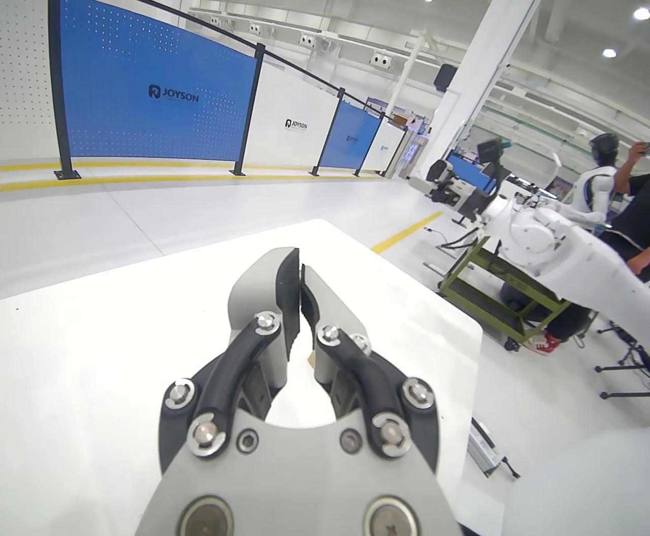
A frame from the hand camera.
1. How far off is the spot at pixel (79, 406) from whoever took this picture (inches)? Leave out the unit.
9.4
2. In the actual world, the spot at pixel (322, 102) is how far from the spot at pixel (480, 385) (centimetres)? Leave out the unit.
326.1
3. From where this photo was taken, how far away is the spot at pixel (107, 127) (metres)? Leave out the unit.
1.568
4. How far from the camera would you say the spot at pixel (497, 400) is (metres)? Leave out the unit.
1.316
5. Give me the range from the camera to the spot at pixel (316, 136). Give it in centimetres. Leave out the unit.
320.5
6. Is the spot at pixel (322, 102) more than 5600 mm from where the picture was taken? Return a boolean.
false
